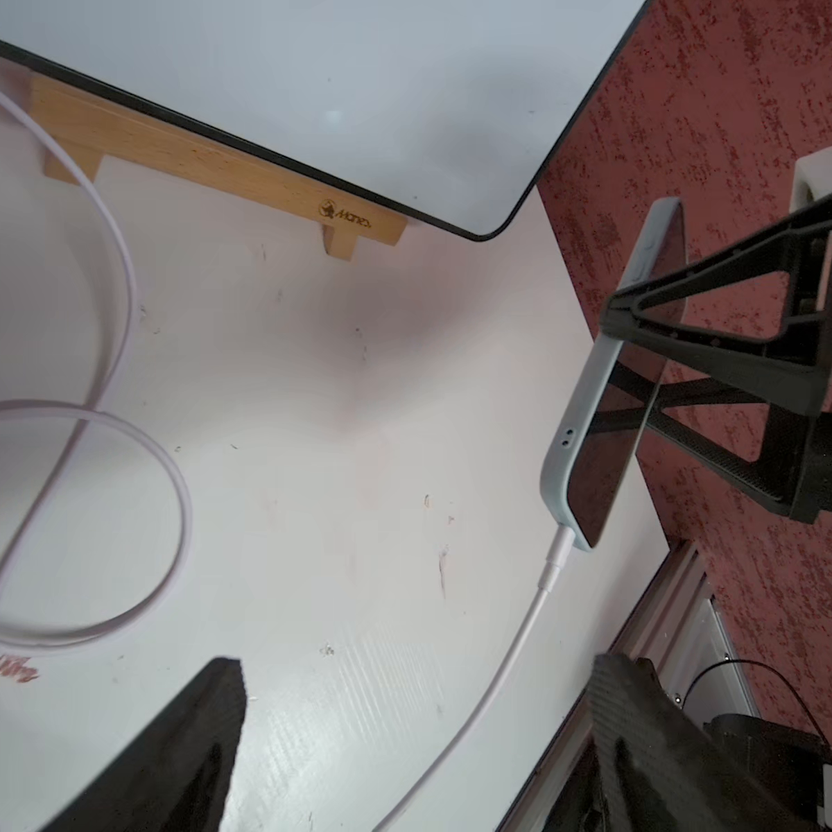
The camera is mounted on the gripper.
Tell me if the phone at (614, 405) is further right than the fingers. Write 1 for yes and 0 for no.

1

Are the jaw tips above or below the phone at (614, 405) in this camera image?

Below.

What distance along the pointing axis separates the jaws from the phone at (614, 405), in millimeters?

114mm.

